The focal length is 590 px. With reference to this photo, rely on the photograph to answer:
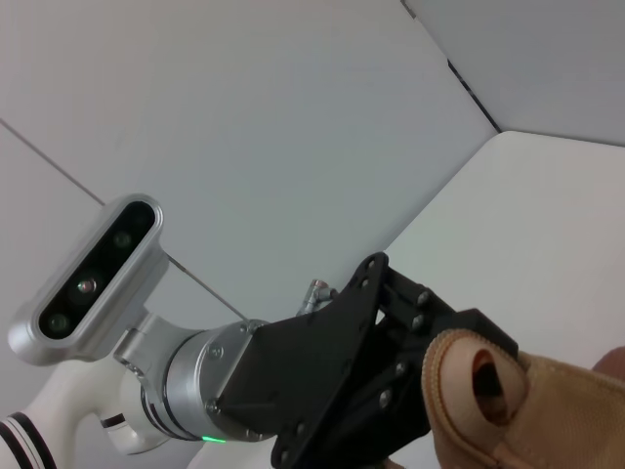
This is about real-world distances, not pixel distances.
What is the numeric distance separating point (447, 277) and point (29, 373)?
1.561 feet

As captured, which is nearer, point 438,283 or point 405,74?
point 438,283

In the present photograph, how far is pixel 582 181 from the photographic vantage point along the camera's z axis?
587mm

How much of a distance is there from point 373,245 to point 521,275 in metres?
0.254

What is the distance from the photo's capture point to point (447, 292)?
2.005 ft

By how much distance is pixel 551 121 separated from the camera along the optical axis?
2.194ft

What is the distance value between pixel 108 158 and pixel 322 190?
0.251 m

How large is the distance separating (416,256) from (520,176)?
14.6 centimetres

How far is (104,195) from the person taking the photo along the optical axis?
0.650 m

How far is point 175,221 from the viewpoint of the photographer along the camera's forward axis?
686 mm

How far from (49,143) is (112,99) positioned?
0.259 feet

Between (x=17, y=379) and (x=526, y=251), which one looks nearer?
(x=526, y=251)

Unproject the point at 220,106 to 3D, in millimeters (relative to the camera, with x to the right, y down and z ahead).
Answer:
(-111, -145, 667)

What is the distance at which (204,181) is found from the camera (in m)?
0.685

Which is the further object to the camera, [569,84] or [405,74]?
[405,74]

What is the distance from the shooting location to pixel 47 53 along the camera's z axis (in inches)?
23.39

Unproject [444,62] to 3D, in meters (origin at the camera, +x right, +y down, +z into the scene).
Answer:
(0.157, -0.218, 0.745)

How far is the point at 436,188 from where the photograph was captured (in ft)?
2.584

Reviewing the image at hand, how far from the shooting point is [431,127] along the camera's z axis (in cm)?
76.2

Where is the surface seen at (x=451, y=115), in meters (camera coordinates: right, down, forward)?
(0.171, -0.155, 0.767)

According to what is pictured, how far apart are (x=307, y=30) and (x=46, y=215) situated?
351mm
